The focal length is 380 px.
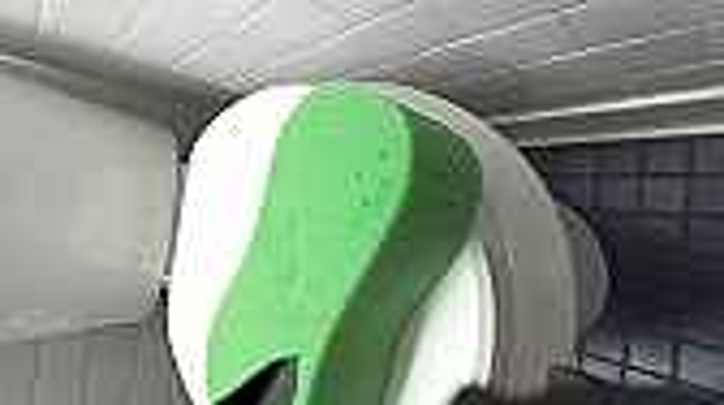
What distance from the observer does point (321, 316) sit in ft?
0.62

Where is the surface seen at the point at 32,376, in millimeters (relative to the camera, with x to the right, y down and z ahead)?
(-558, 299, 652)

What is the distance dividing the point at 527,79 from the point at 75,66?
2.305ft

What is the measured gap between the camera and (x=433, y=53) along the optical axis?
417mm

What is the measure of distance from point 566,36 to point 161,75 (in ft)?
1.92

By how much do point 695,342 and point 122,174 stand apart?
2.679ft

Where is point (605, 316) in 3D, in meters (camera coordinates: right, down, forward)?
(0.361, 0.158, 0.532)

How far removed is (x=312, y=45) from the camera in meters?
0.45

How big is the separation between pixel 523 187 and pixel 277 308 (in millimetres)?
168

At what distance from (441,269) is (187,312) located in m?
0.38

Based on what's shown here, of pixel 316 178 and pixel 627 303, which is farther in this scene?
pixel 627 303

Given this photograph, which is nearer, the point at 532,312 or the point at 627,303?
the point at 532,312

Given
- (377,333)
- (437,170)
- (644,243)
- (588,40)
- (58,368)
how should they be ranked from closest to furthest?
(437,170) < (377,333) < (588,40) < (644,243) < (58,368)

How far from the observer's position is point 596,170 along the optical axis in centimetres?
57.1

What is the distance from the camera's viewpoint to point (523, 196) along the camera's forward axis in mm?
235

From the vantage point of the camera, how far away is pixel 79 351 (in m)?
0.69

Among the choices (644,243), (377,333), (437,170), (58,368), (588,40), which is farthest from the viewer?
(58,368)

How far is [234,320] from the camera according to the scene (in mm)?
247

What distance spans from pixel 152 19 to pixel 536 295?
49.0 cm

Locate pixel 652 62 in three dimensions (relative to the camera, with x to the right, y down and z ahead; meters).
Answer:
(0.298, -0.142, 0.369)

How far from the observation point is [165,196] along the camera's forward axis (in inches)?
24.30

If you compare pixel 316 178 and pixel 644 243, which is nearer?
pixel 316 178

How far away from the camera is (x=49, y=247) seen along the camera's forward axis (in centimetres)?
51.8
